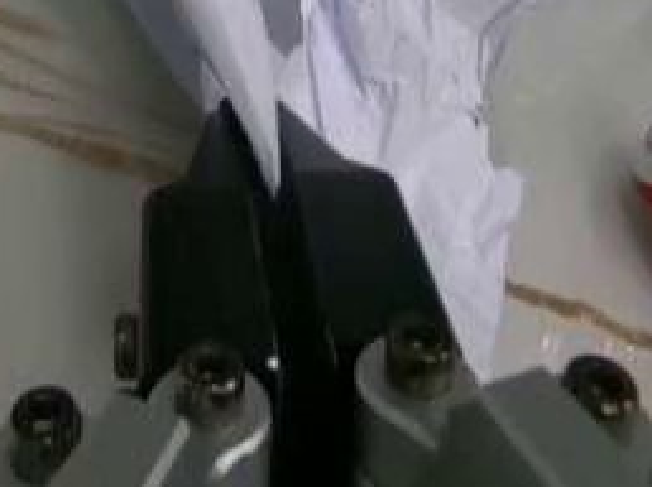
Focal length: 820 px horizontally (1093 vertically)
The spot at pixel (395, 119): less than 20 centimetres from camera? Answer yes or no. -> Yes
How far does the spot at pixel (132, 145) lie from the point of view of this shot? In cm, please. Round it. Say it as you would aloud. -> Thirteen centimetres
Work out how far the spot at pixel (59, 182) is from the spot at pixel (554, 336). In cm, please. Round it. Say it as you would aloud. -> Twelve centimetres
